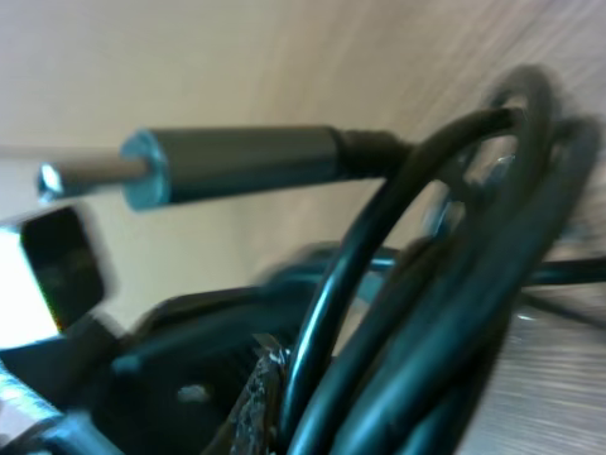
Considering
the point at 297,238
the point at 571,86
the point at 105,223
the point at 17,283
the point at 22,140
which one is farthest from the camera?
the point at 105,223

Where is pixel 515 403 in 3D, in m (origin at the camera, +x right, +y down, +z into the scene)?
(0.136, 0.112, 0.256)

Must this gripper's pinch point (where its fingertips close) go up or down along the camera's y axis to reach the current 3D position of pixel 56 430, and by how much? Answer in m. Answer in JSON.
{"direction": "down", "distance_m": 0.030}

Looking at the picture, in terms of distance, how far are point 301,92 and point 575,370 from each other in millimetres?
460

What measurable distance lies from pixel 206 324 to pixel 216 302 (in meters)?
0.013

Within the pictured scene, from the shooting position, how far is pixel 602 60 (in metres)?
0.189

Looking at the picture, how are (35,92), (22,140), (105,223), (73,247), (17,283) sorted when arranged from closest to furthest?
1. (17,283)
2. (73,247)
3. (35,92)
4. (22,140)
5. (105,223)

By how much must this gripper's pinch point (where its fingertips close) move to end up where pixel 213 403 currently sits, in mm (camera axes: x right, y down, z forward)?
(-37, 33, 63)

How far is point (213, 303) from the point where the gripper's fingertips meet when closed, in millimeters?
83

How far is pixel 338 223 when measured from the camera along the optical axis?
482 millimetres

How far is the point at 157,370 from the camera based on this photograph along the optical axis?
0.489 ft

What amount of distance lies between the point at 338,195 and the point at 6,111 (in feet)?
2.113

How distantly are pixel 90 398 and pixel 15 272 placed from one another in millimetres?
47

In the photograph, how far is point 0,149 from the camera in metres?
0.881

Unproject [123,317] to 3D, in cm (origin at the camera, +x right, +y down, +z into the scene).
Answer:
(-39.0, 19.6, 90.0)

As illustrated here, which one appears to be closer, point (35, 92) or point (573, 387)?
point (573, 387)

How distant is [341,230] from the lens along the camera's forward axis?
47.7 centimetres

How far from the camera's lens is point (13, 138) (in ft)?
2.729

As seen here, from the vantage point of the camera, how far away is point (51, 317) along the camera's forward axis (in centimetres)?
13.6

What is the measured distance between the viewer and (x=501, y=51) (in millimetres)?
243

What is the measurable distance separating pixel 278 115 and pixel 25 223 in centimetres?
55.8

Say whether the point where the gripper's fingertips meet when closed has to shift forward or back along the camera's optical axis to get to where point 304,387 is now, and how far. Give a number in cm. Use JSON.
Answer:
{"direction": "back", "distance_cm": 1.8}

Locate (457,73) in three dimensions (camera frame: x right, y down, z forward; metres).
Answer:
(0.107, -0.106, 0.278)

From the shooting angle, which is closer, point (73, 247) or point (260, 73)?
point (73, 247)

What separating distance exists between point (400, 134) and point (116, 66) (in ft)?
1.674

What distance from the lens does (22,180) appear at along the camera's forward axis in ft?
2.943

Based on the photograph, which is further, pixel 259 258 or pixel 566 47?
pixel 259 258
